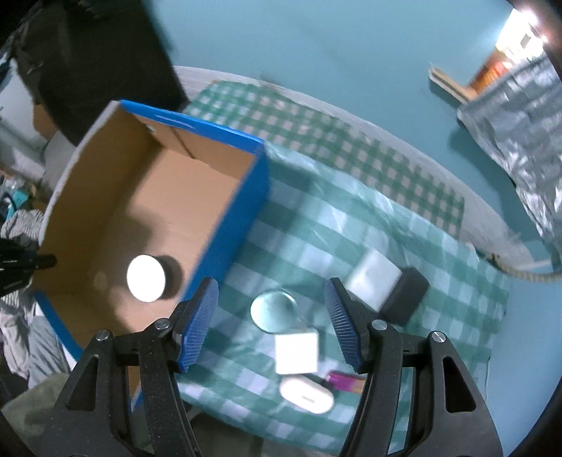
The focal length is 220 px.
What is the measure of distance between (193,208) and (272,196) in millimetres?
107

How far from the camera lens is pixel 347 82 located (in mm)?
529

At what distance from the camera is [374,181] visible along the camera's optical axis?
0.644m

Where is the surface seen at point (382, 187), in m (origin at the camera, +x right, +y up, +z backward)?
(0.364, 0.131, -0.641)

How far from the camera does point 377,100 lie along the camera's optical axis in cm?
53.0

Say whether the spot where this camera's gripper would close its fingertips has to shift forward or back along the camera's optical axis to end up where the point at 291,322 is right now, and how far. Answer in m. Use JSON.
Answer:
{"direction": "forward", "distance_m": 0.057}

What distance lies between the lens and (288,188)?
0.283 m

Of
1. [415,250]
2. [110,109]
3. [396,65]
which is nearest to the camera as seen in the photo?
[415,250]

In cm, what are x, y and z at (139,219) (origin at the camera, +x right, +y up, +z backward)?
(-19.8, 1.2, -28.0)

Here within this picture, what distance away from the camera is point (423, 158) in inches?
23.79

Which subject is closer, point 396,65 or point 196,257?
point 196,257

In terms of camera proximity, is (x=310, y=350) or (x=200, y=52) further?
(x=200, y=52)

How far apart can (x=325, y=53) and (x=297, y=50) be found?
9.2 cm

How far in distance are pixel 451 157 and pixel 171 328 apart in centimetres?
83.3

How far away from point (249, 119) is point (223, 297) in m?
0.671

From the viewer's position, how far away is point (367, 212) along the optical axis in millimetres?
272

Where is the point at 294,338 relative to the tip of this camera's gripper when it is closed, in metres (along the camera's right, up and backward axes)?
(0.023, -0.085, -0.086)

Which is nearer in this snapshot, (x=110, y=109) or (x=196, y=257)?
(x=196, y=257)

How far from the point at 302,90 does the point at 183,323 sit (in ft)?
2.613

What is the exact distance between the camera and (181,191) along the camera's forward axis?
0.287m

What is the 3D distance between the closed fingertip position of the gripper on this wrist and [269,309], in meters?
0.072

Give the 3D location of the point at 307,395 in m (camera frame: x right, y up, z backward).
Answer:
(0.041, -0.198, -0.197)

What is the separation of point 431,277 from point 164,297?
37.5cm

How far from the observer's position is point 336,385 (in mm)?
211

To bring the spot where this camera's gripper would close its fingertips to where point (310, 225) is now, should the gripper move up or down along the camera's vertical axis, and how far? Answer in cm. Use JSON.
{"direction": "up", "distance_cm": 3.9}

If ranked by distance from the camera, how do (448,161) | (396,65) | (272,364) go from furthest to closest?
(448,161), (396,65), (272,364)

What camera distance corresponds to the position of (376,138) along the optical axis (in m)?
0.649
